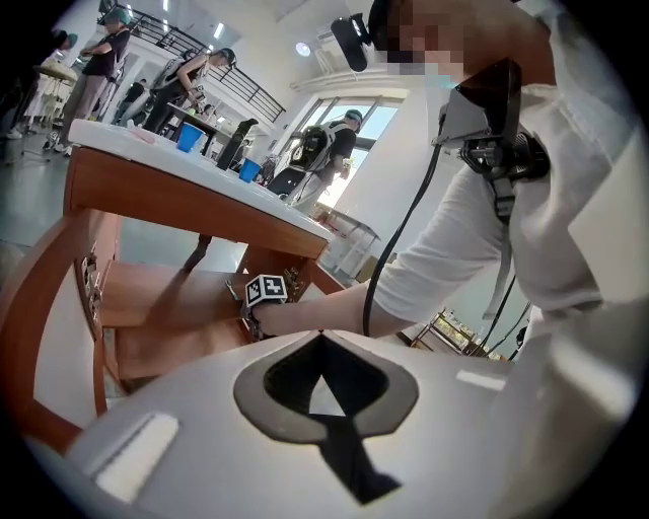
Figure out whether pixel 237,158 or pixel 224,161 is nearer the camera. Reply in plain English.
Pixel 224,161.

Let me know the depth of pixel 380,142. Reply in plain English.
It's roughly 2.50 meters from the lens.

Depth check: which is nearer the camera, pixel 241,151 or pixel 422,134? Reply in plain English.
The nearer one is pixel 422,134.

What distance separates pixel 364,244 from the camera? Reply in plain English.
The depth is 2.21 meters.

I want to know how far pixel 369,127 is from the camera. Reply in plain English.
Estimated at 3.03 meters.

